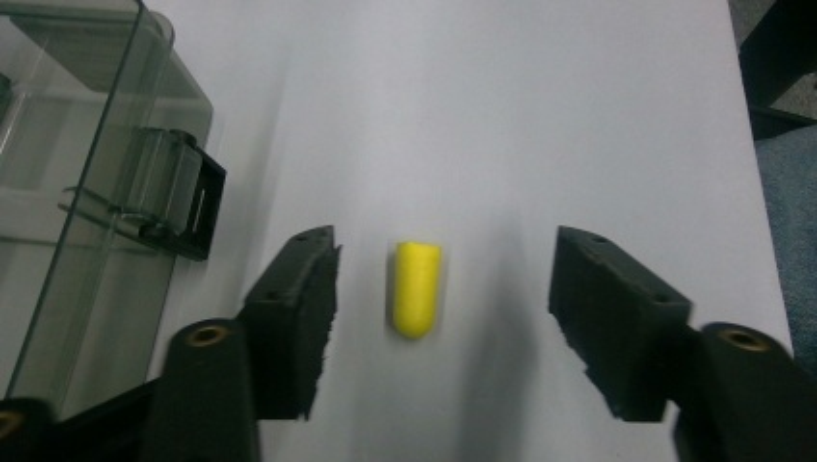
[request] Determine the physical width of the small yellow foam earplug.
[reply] Approximately 1.0 cm
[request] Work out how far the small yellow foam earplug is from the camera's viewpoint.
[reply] Approximately 10.6 cm
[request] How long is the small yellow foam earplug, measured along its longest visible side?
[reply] Approximately 2.4 cm
